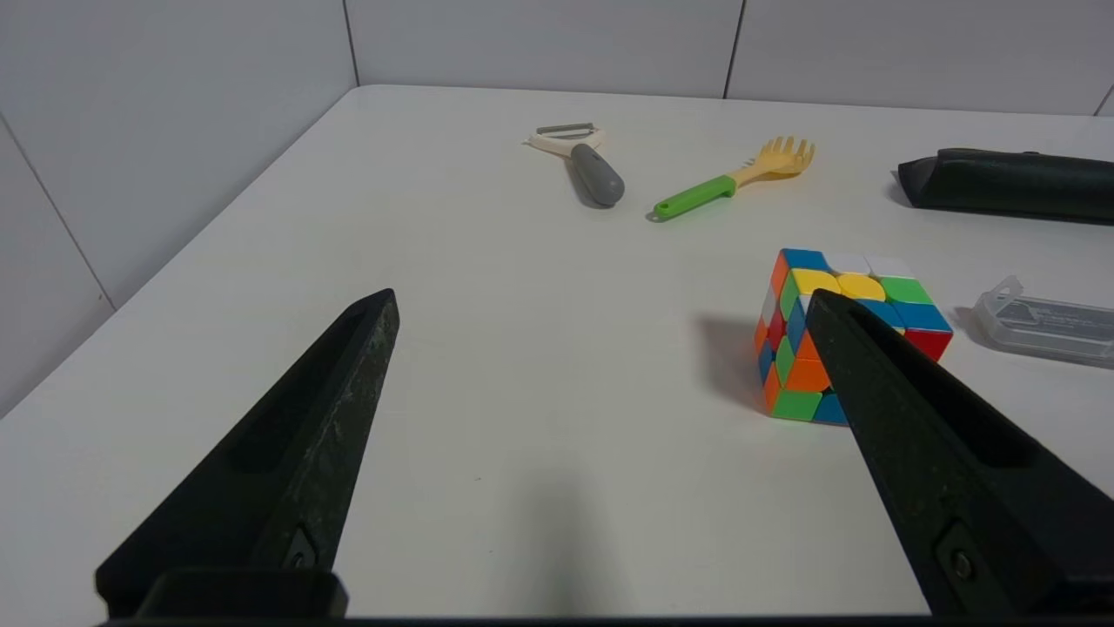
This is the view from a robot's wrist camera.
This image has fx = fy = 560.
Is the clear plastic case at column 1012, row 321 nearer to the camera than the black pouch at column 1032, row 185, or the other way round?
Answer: The clear plastic case
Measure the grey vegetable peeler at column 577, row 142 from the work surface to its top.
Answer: 2 cm
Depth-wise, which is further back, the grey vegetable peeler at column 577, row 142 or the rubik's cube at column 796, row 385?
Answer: The grey vegetable peeler
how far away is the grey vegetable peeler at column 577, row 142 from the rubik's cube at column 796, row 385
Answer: 31 cm
